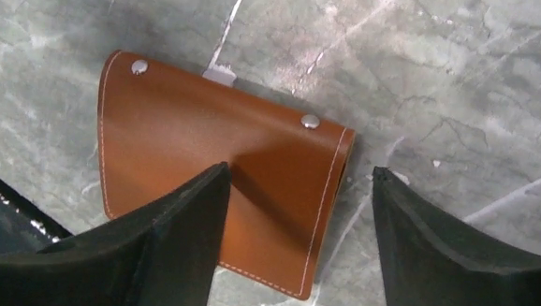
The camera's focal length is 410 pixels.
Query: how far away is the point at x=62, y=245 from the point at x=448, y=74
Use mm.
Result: 116 mm
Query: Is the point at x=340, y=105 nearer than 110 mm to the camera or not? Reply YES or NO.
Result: NO
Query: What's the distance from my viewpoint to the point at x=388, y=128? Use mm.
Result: 142 mm
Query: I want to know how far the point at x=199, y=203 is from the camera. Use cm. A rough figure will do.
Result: 12 cm
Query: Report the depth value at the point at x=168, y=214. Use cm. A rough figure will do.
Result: 10 cm
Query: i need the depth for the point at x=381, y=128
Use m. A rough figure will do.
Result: 0.14 m
